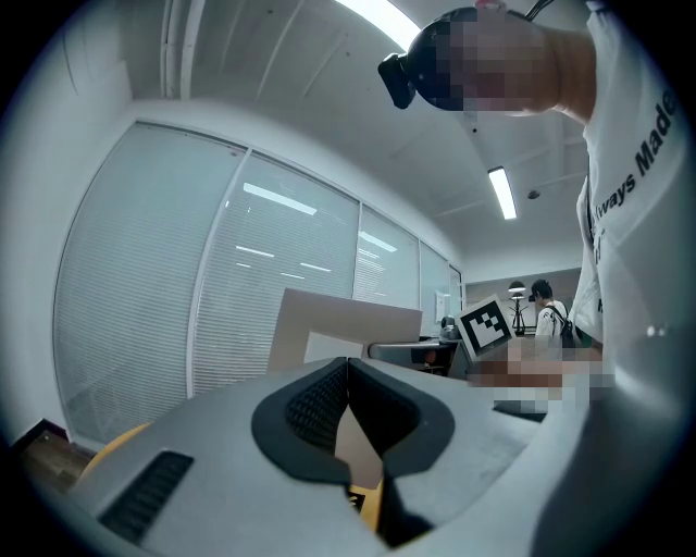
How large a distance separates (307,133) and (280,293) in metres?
1.61

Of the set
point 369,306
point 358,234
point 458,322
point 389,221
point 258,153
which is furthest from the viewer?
point 389,221

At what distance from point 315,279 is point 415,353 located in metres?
1.10

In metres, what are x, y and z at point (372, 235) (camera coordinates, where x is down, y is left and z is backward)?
(-0.435, -0.246, -1.664)

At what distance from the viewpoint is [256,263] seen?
982 millimetres

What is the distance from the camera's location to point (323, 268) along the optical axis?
4.189ft

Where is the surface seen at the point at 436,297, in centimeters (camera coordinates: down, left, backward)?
(32.0, -138.6, -240.1)

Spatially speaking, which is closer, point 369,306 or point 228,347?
point 369,306

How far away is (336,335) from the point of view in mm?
227

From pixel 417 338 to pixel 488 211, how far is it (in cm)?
420.0

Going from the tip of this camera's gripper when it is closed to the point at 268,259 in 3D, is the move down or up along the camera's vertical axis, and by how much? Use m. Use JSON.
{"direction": "up", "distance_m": 0.173}

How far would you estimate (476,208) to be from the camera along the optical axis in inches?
110.44

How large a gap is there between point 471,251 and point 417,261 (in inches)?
93.60

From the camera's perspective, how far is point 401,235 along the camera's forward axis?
6.603ft

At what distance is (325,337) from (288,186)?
1.32 m

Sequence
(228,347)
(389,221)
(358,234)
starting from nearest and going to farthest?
(228,347)
(358,234)
(389,221)

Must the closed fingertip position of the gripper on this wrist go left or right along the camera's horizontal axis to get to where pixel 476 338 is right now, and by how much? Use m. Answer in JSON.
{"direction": "right", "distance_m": 0.137}

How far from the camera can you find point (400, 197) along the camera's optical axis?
7.043 feet

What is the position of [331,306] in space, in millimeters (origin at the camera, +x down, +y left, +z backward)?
(43, 26, -239)

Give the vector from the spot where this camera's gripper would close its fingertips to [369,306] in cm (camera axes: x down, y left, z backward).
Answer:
(-1.2, -2.1, -11.8)

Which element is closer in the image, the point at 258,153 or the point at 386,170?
the point at 258,153

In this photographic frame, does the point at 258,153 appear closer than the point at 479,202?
Yes

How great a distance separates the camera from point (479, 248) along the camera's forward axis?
3.28m

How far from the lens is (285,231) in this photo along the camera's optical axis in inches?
44.34

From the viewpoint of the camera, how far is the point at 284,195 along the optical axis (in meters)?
1.14

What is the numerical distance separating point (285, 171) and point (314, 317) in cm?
139.9

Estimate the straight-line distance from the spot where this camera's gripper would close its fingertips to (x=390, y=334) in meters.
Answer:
0.12
